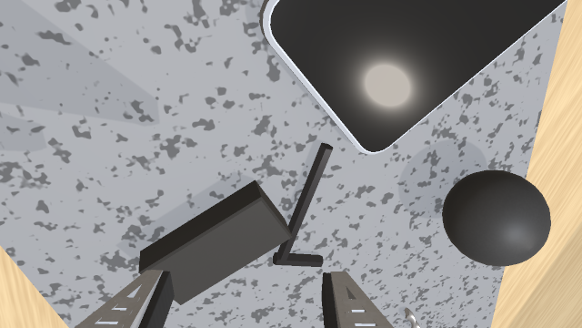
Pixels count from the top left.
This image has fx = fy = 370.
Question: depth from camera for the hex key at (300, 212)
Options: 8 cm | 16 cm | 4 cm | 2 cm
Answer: 16 cm

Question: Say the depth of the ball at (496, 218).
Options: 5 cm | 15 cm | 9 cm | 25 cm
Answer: 15 cm

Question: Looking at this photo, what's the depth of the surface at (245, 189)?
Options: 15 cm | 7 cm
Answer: 15 cm

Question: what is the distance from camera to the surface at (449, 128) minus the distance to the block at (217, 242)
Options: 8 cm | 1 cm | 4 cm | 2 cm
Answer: 2 cm

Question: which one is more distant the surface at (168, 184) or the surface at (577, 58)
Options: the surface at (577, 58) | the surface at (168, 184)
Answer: the surface at (577, 58)

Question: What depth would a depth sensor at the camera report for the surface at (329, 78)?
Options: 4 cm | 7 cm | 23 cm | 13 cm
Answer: 13 cm

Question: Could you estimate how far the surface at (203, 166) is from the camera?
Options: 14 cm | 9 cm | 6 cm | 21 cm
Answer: 14 cm

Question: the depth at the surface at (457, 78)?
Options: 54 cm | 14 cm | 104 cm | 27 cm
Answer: 14 cm

